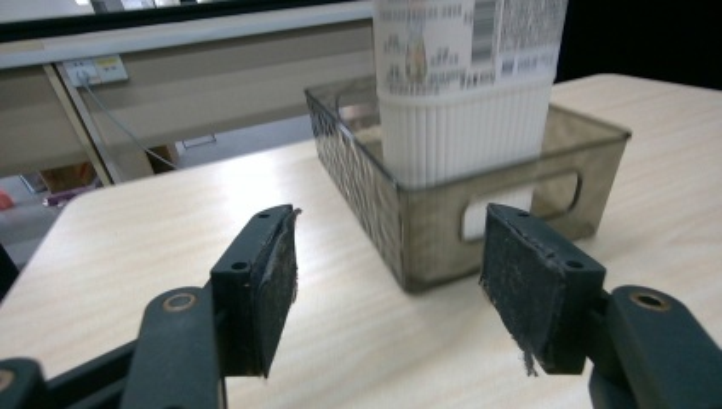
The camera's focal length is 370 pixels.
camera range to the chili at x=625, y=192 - not found
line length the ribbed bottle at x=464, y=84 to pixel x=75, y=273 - 324 millimetres
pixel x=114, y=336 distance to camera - 240 millimetres
